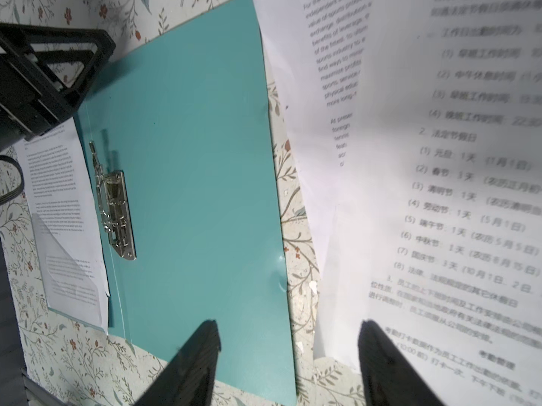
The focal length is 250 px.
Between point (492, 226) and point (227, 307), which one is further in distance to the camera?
point (227, 307)

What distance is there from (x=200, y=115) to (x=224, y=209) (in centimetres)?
8.0

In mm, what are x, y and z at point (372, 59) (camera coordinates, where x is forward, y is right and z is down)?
(146, 62, -82)

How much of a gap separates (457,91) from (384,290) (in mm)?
120

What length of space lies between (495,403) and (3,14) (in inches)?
27.64

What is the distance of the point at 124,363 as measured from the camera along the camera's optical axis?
0.370m

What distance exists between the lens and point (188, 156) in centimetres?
24.0

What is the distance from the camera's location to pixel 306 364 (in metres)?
0.210

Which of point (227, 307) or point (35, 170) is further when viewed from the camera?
point (35, 170)

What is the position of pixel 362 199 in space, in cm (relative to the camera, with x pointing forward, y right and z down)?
(16.4, 6.1, -0.3)

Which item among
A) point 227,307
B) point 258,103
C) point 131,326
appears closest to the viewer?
point 258,103

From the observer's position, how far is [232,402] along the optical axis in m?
0.266

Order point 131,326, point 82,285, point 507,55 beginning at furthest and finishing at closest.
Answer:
1. point 82,285
2. point 131,326
3. point 507,55

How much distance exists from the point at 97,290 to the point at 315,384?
0.322 meters

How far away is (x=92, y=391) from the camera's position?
43.9 centimetres

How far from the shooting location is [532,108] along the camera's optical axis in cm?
11.3

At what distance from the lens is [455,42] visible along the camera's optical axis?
124mm

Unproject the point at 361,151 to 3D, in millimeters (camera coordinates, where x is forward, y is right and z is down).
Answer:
(159, 59, -32)

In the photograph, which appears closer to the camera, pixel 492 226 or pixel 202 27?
pixel 492 226

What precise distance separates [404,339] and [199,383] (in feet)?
0.469

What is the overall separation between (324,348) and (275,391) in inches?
2.86

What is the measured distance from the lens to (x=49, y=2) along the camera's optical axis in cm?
32.8

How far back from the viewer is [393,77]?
14.2 centimetres
